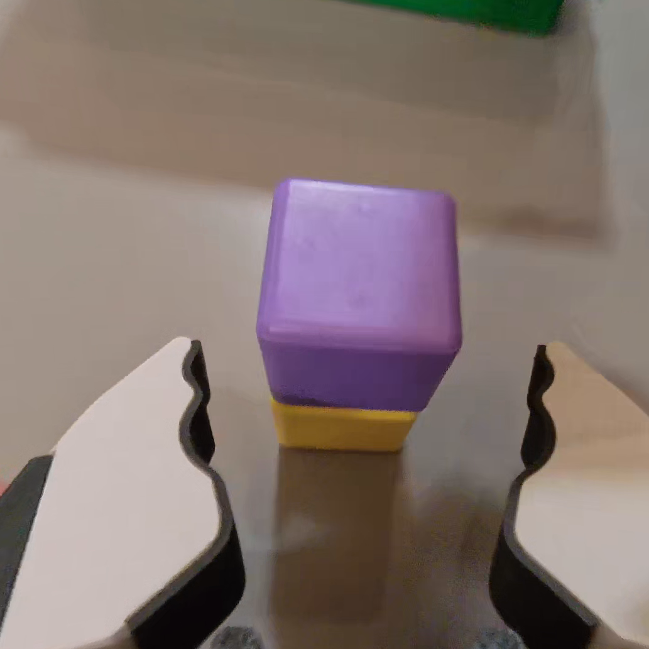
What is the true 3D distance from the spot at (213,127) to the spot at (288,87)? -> 4.4 centimeters or so.
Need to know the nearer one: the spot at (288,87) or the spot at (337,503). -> The nearer one is the spot at (337,503).
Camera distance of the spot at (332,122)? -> 24.8 centimeters.
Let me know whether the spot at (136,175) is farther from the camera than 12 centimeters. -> yes
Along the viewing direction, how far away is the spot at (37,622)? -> Depth: 6.3 centimeters.
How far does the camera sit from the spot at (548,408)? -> That's 9.3 centimeters.
